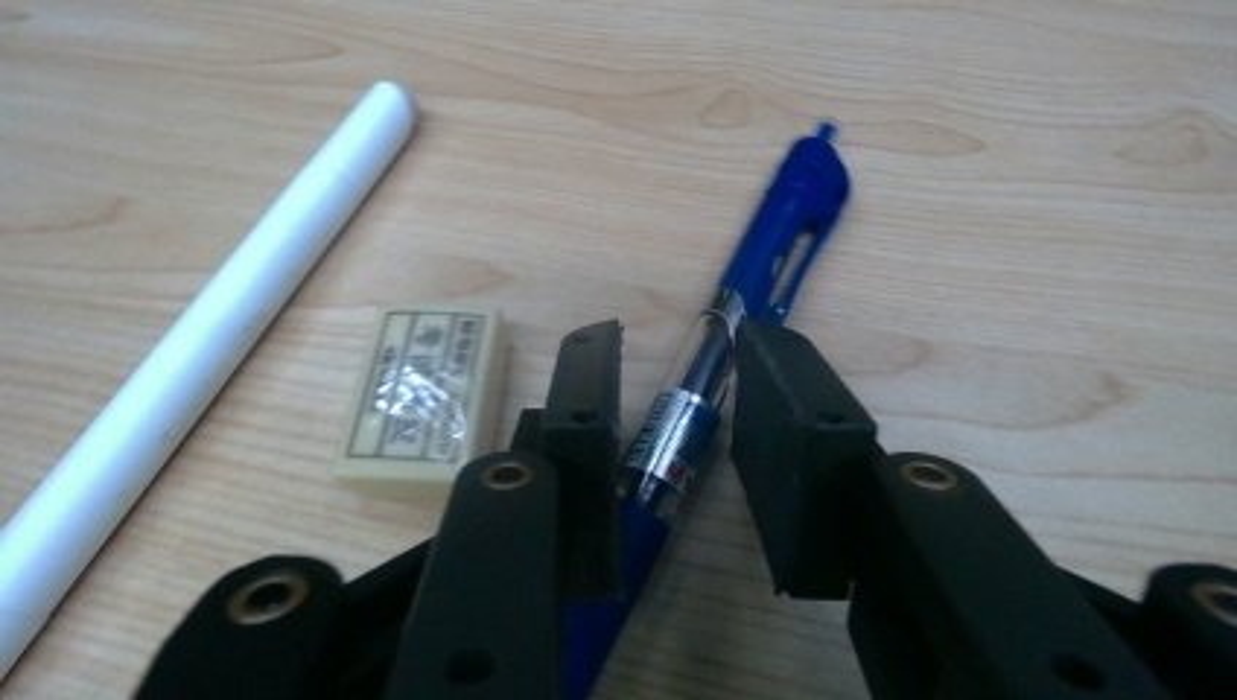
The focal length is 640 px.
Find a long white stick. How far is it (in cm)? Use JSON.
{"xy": [249, 278], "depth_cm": 12.0}
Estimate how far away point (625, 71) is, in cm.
16.1
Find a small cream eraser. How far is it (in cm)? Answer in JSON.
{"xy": [424, 395], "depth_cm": 10.4}
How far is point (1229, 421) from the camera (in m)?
0.109
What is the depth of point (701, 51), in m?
0.164
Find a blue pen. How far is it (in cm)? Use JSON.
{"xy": [789, 220], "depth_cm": 12.2}
